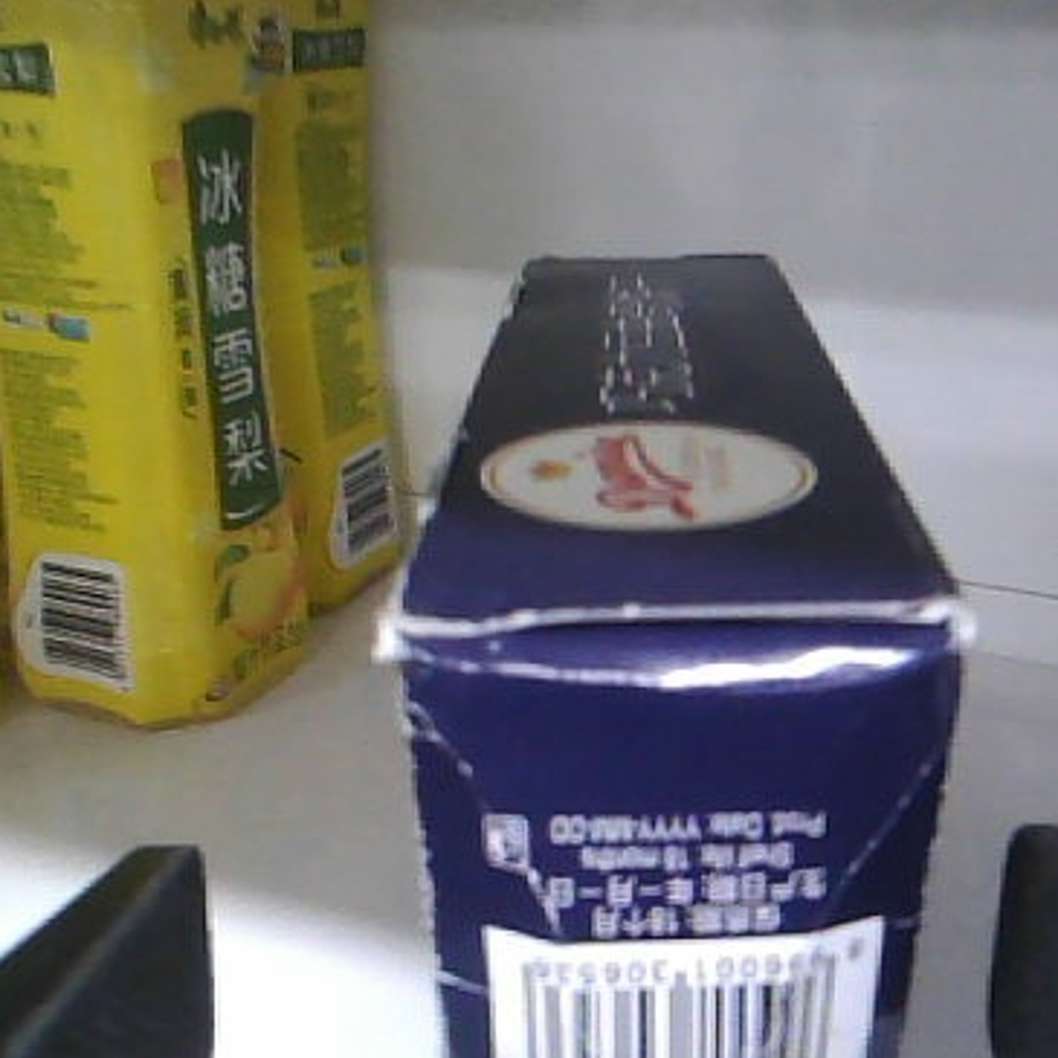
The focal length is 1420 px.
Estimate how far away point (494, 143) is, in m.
0.380
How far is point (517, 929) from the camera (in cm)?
10.9
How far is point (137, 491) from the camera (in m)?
0.311
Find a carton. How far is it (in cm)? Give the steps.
Position in the image: (671, 891)
Endpoints: (415, 789), (943, 789)
Apparent span = 943 - 415 = 528 px
Real span ≈ 3.9 cm
Depth = focal length * real span / apparent span = 1420 * 3.9 / 528 = 10.5 cm
